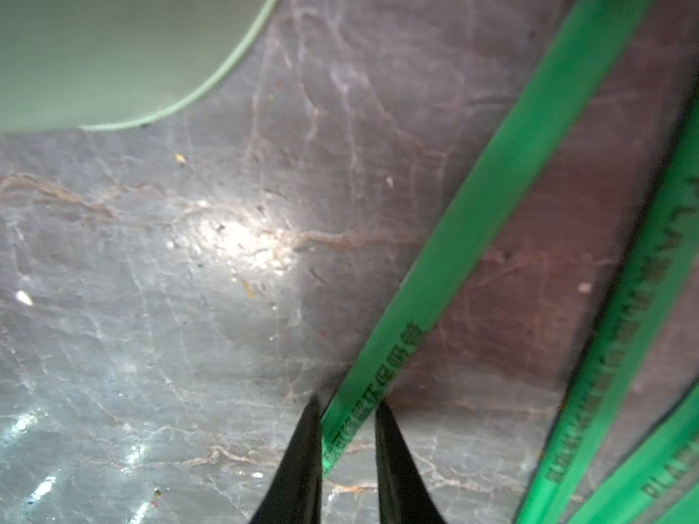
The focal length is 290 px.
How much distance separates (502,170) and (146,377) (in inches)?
4.65

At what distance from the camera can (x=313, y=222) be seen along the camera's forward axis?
70mm

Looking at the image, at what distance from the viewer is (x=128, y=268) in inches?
3.15

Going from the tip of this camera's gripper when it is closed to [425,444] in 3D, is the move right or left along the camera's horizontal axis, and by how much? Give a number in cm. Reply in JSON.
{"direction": "right", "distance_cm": 2.5}

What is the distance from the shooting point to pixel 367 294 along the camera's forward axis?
0.253 ft

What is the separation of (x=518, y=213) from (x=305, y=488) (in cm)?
7.6

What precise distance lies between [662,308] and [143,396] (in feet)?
0.502

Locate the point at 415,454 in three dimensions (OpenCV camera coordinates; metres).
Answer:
(0.023, 0.062, 0.104)

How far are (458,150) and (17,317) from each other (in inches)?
5.29

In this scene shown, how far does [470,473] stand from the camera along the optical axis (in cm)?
10.5

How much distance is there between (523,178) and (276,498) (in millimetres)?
81

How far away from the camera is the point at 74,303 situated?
8.7 cm

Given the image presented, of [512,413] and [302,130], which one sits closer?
[302,130]

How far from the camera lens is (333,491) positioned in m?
0.117

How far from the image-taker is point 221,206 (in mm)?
70

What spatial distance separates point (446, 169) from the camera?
62 mm

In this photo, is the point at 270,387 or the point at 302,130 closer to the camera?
the point at 302,130

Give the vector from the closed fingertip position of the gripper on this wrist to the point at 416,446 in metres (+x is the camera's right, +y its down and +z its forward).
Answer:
(0.022, 0.010, 0.006)

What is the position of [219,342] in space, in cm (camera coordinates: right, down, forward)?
(-3.9, 2.2, 8.9)

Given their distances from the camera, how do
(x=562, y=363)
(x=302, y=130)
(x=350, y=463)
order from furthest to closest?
(x=350, y=463) → (x=562, y=363) → (x=302, y=130)

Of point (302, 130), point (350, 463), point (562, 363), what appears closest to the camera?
point (302, 130)

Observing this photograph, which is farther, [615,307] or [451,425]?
[451,425]

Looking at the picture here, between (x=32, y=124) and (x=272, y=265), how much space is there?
0.197 feet

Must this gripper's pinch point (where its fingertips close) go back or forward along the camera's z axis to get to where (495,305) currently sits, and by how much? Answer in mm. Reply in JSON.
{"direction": "back", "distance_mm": 20}

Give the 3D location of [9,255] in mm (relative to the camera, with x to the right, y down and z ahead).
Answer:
(-94, -2, 82)

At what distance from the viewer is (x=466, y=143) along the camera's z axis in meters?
0.060

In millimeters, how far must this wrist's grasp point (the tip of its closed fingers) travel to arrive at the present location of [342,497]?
45
